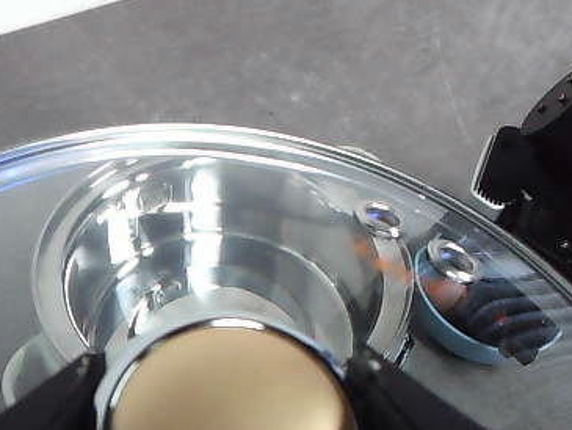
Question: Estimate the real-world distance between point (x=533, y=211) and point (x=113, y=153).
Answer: Around 34.4 centimetres.

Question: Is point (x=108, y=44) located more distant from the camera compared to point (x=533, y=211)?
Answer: Yes

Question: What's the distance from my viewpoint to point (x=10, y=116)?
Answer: It's 73.0 centimetres away.

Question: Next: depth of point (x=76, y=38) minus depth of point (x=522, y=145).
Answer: About 37.2 centimetres.

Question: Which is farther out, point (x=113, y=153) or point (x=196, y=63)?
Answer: That's point (x=196, y=63).

